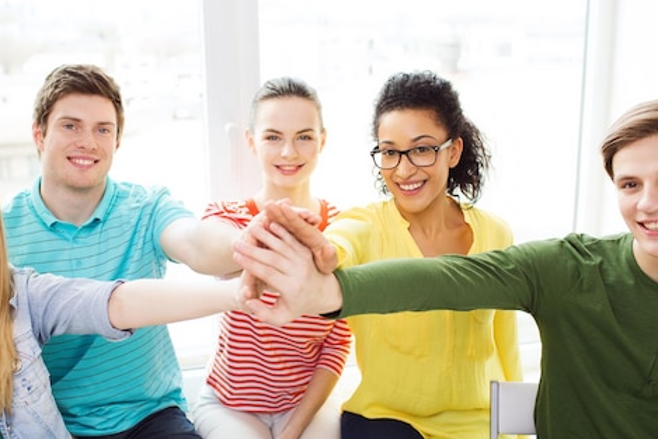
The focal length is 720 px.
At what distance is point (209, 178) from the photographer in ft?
7.21

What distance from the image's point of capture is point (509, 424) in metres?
1.52

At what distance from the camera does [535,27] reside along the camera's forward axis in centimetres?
244

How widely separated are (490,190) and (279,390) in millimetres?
1161

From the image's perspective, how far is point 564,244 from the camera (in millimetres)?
1450

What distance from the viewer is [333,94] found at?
2.33 m

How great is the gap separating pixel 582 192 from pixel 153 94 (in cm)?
149

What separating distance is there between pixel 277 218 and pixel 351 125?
1150 millimetres

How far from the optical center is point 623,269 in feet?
4.65

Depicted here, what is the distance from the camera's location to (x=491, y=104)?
8.09ft

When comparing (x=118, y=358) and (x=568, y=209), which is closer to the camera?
(x=118, y=358)

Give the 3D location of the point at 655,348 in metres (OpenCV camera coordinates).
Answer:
(0.61, 0.24, 1.38)

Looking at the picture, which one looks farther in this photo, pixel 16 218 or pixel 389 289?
pixel 16 218

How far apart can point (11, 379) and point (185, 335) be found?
99cm

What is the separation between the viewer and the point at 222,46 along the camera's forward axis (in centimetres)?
210

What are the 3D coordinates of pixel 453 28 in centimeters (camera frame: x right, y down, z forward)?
(40, -62, 237)

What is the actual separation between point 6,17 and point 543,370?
5.53 ft

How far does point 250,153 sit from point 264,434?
0.84 meters

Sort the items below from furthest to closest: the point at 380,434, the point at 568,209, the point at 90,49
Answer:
the point at 568,209 > the point at 90,49 > the point at 380,434

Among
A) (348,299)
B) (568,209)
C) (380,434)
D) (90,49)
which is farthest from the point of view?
(568,209)

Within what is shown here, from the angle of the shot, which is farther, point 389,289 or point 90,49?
point 90,49

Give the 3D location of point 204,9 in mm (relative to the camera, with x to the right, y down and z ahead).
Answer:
(-361, -608, 2068)

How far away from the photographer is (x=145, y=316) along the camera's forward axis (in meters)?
1.39
